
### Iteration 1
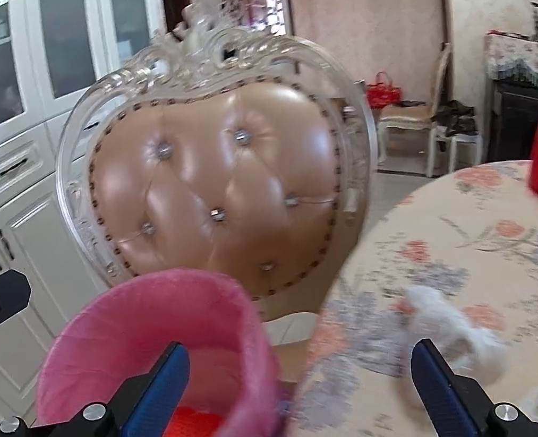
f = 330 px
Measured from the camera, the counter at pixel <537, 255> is 33 cm away.

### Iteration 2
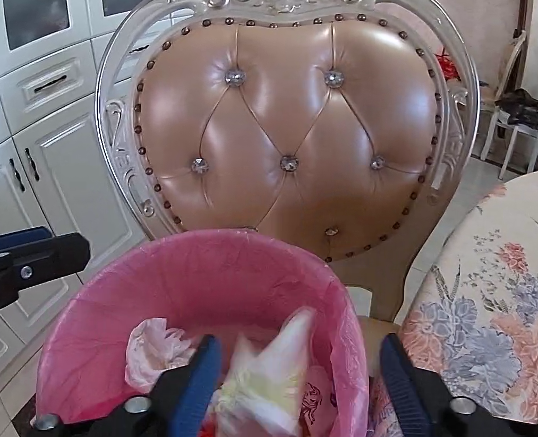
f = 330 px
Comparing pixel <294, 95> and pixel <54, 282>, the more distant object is pixel <54, 282>.
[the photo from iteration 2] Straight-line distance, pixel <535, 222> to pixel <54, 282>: 147 cm.
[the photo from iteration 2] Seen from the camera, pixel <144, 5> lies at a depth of 36 cm.
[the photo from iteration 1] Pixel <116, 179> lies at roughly 49 cm from the camera.
